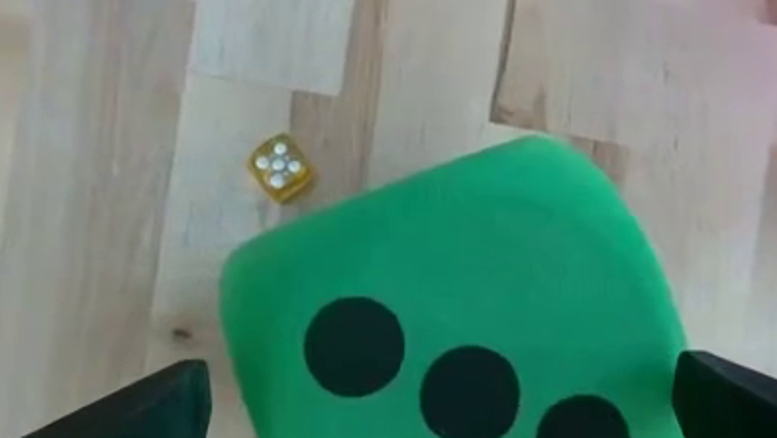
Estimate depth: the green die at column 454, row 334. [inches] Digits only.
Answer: 4.1
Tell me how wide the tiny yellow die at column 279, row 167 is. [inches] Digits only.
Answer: 0.6
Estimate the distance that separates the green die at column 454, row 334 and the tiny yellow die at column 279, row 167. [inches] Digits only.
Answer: 3.5
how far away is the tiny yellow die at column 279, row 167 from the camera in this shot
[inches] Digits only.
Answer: 6.8
